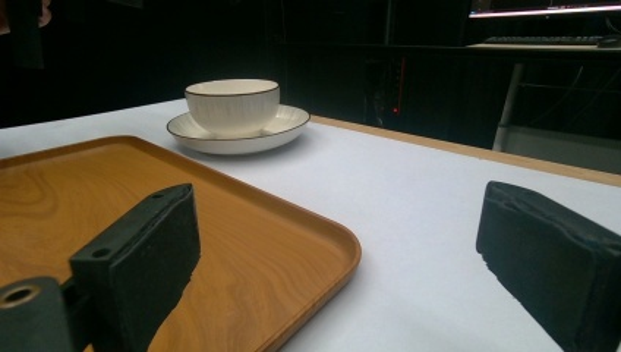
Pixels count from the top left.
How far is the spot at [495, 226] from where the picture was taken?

82 millimeters from the camera.

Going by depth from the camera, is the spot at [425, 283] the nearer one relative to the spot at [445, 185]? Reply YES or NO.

YES

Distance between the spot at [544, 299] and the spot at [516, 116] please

It comes to 1659 millimeters.

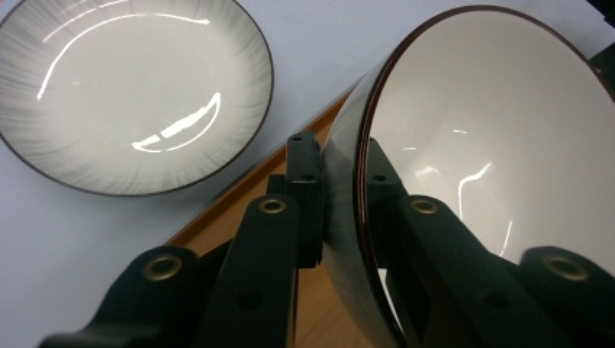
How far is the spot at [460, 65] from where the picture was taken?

131 millimeters from the camera.

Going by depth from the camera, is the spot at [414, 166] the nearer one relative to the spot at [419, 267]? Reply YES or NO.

NO

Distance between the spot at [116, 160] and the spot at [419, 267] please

It comes to 218 millimeters.

